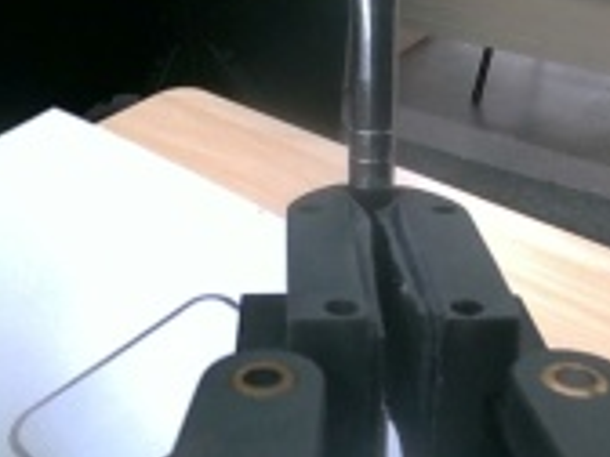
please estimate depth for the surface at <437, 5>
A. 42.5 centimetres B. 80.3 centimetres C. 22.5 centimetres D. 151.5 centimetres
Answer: D
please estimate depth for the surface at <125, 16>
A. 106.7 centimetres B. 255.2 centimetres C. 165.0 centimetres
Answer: A
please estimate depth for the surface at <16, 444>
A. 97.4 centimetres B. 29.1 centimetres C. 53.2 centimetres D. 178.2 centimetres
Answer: B
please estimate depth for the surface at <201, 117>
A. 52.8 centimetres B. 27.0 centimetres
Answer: A
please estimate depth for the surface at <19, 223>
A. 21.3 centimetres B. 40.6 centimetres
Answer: B
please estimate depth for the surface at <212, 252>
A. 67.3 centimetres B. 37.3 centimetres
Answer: B
